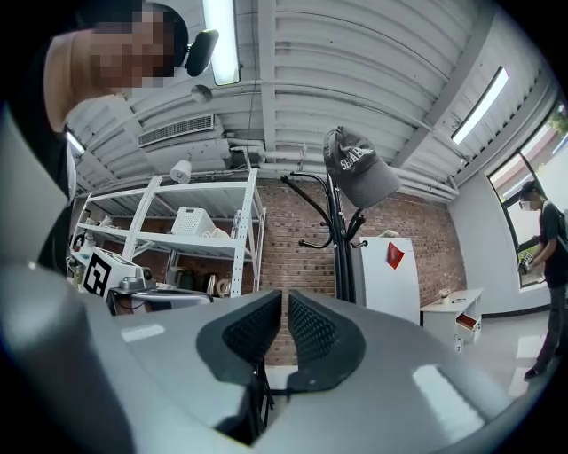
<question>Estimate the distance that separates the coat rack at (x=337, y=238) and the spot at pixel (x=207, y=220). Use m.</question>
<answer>Looks like 0.99 m.</answer>
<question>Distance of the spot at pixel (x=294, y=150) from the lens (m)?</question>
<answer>Looks like 1.71 m.</answer>
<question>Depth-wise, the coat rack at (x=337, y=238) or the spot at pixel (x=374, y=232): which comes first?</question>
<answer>The closer one is the coat rack at (x=337, y=238).</answer>
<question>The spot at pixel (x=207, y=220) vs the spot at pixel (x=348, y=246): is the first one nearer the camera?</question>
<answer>no</answer>
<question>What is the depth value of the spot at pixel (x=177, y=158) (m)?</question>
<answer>About 1.36 m from the camera.</answer>
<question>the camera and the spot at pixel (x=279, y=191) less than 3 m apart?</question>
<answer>yes</answer>
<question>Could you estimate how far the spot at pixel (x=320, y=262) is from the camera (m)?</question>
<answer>Looks like 1.37 m.</answer>
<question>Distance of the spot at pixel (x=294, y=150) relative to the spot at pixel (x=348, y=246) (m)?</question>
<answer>Around 1.74 m, point to point.</answer>
